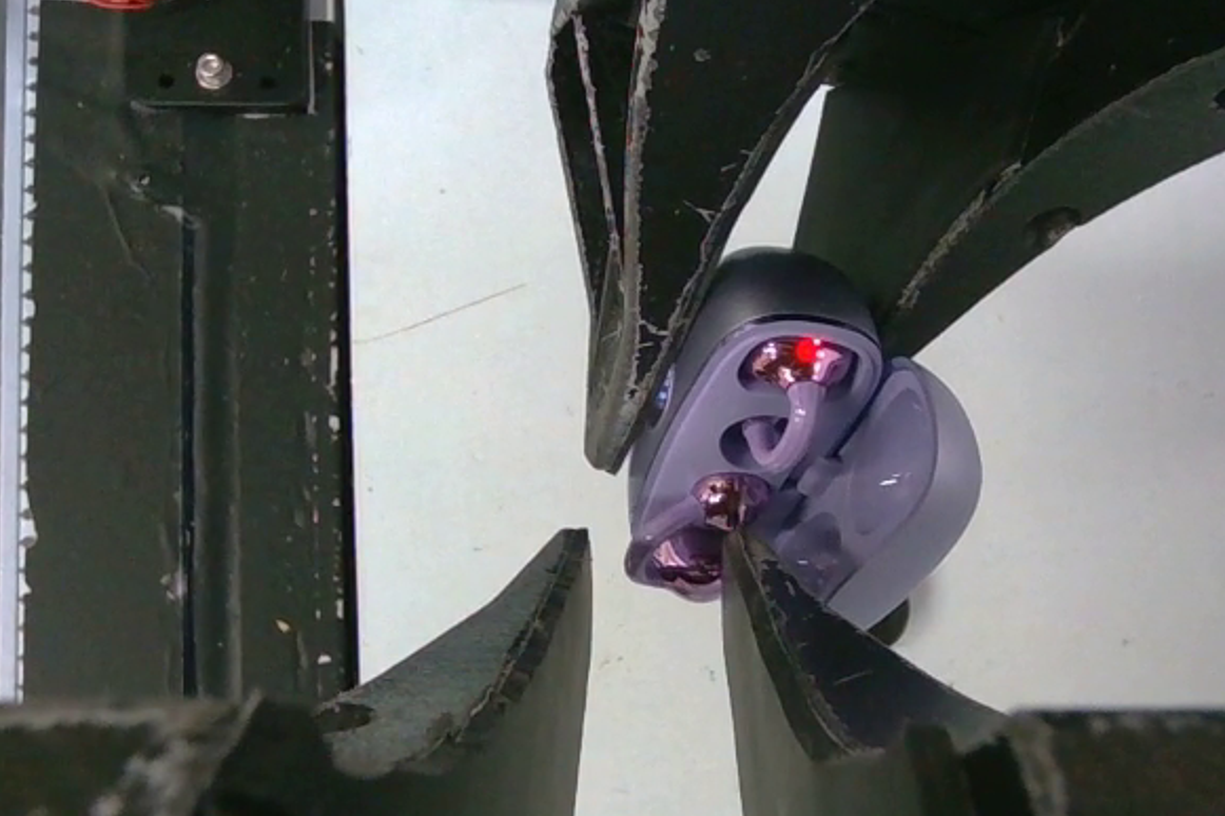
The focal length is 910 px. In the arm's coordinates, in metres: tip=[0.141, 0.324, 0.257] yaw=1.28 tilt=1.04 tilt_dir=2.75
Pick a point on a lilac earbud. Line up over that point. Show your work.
Lilac earbud: at (690, 551)
Going straight down, the gripper lands at: (652, 547)
Gap right in the image: about 0.008 m
Gap up in the image: about -0.001 m
Image right, in the arm's axes = (cos(yaw), sin(yaw)) = (cos(1.28), sin(1.28)) = (0.287, 0.958)
Image up, in the arm's axes = (-sin(yaw), cos(yaw)) = (-0.958, 0.287)
Move = gap right * image right + gap up * image up = 0.008 * (0.287, 0.958) + (-0.001) * (-0.958, 0.287) = (0.003, 0.007) m
Goal = tip + move = (0.141, 0.324) + (0.003, 0.007) = (0.144, 0.331) m
Distance to move = sqrt(0.003^2 + 0.007^2) = 0.008 m
Lined up before moving (within 0.02 m)? 0.008 < 0.02, so yes
